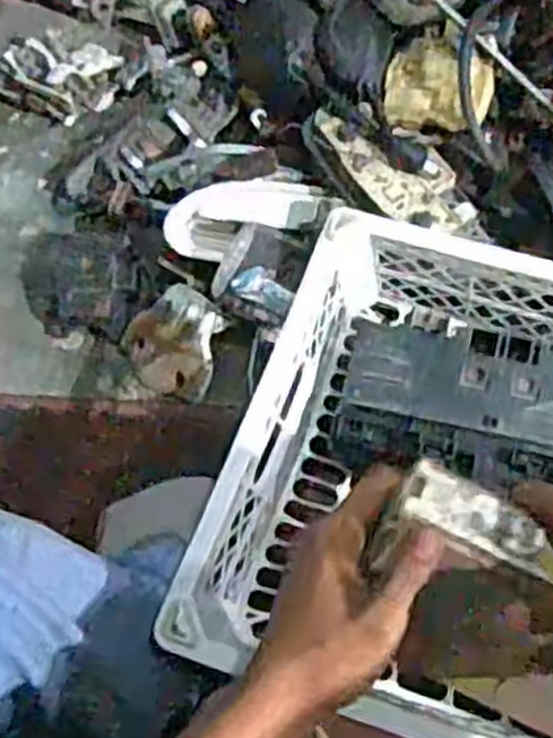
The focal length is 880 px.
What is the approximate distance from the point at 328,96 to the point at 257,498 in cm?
34.0

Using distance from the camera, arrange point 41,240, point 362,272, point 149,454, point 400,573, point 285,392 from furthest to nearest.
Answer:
point 41,240 > point 149,454 > point 362,272 > point 285,392 > point 400,573

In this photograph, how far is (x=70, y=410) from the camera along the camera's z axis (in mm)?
796

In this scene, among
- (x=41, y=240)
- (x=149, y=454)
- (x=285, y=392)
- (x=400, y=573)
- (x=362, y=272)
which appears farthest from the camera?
(x=41, y=240)

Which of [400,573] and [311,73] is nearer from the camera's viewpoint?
[400,573]

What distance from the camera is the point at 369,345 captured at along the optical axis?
2.058 ft

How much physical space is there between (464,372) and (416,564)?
22.7 cm

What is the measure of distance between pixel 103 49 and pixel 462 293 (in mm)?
458

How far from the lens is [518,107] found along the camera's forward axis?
73.0 centimetres

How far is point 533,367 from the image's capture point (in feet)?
2.022

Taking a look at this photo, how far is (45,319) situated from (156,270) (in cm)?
12.5

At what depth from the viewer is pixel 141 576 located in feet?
2.014

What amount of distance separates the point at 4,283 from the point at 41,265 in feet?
0.120

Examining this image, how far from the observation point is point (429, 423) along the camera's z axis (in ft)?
2.003

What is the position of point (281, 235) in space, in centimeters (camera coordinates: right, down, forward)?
(0.5, -10.7, 70.4)

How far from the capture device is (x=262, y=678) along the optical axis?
441 mm

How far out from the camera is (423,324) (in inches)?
25.24

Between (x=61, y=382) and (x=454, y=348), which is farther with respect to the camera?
(x=61, y=382)

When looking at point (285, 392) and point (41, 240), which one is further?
point (41, 240)

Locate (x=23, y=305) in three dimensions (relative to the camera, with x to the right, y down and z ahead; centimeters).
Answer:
(-23.0, -6.1, 84.7)

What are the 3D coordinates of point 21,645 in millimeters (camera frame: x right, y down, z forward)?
(-136, 148, 512)

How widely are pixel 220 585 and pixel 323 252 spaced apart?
0.244 meters

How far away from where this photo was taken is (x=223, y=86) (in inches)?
32.84
